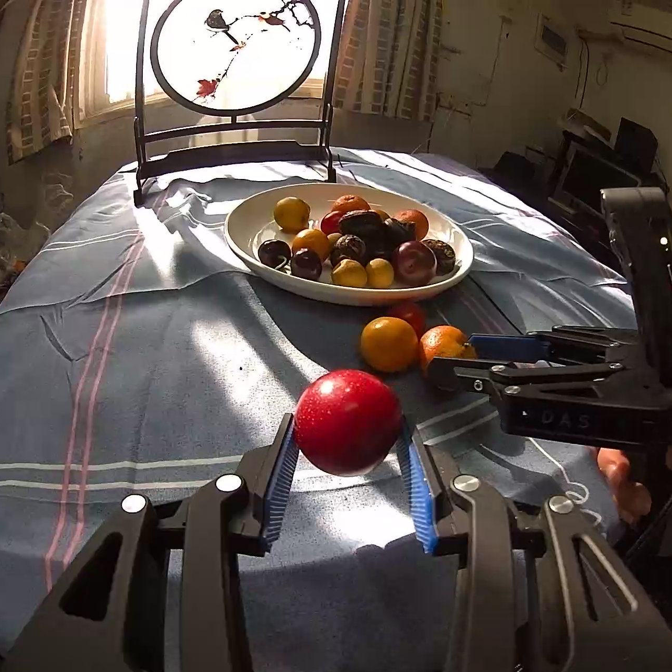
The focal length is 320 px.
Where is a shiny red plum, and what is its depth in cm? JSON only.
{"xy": [347, 422], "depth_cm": 10.2}
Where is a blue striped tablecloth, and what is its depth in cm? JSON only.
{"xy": [114, 367], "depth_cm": 18.7}
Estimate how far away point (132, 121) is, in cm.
78.4
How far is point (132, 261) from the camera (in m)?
0.279
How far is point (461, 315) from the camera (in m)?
0.276
